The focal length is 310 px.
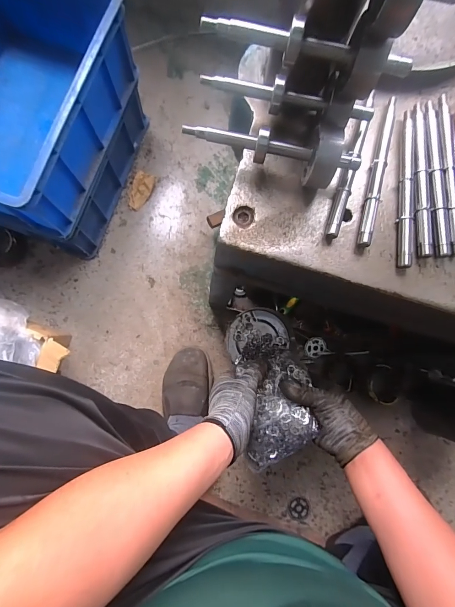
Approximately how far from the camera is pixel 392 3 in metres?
0.184

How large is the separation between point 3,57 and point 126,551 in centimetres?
85.6

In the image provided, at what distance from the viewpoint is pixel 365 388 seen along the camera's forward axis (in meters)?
0.717

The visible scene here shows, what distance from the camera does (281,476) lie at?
27.21 inches

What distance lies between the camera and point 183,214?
0.760m

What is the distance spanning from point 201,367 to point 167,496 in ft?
1.184

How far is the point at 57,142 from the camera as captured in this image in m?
0.470

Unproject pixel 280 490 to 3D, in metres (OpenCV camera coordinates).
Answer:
(0.118, 0.412, 0.690)

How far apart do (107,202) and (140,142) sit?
7.05 inches

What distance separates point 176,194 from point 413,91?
54.0 centimetres

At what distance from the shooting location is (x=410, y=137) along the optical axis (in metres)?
0.316

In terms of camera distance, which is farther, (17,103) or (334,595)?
(17,103)

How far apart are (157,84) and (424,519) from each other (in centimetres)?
100.2

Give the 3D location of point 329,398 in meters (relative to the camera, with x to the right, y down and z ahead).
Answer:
(0.146, 0.135, 0.447)

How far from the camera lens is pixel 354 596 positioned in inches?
11.14

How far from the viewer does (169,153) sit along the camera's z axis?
777mm

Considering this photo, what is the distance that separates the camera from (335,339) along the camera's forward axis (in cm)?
71.5

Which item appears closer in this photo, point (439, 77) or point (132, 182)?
point (439, 77)

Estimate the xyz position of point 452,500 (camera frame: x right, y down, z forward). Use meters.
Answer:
(0.515, 0.450, 0.713)

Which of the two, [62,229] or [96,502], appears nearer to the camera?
[96,502]

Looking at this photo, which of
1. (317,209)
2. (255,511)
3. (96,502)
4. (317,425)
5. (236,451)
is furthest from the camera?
(255,511)

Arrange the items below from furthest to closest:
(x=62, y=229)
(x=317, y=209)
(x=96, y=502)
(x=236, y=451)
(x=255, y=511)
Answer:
(x=255, y=511), (x=62, y=229), (x=236, y=451), (x=317, y=209), (x=96, y=502)

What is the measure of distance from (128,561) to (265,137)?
379 millimetres
